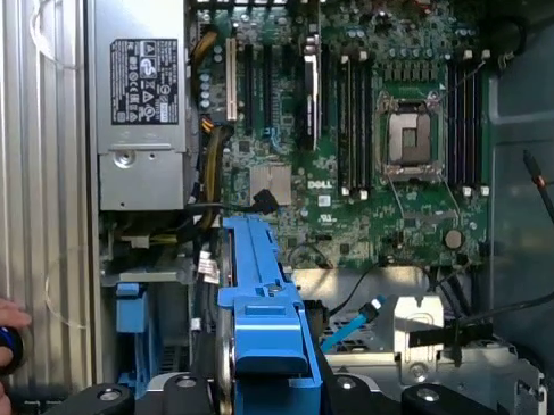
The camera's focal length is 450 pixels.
Prompt: Let's figure out how wide the dark sticker located at <143, 71> is. (in centimeters)
Response: Approximately 5 cm.

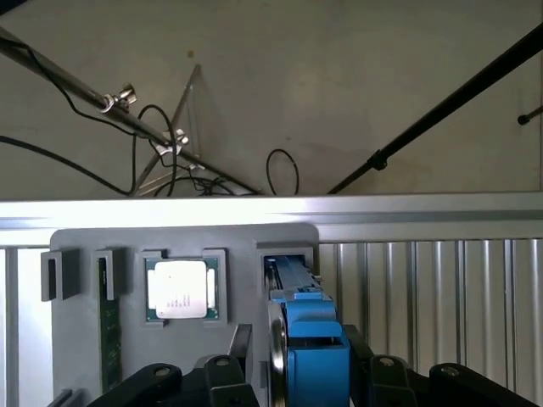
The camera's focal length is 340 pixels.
Prompt: Let's figure out how wide the square silver processor chip is. (in centimeters)
Response: Approximately 4 cm.

